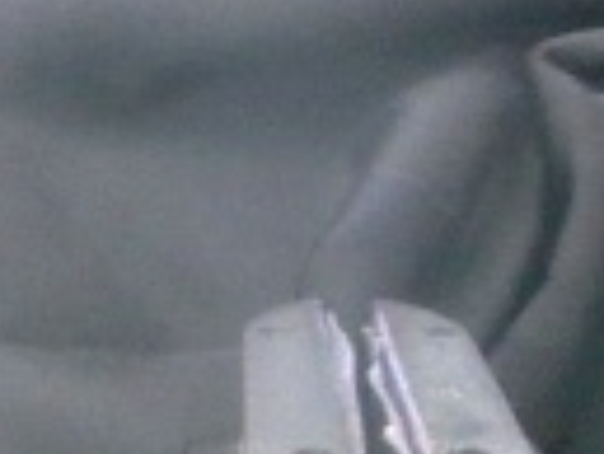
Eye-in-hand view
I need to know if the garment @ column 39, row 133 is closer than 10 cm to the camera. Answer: no
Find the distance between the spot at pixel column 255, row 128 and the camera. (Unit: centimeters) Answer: The camera is 18.0 cm from the spot at pixel column 255, row 128.
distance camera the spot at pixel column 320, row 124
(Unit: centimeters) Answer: Somewhere near 18.1 cm.
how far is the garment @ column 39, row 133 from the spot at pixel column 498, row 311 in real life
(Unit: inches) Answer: approx 3.3 in
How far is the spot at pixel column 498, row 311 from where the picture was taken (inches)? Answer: It's 6.5 in away.
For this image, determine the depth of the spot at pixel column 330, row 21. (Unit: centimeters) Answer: Somewhere near 18.0 cm.
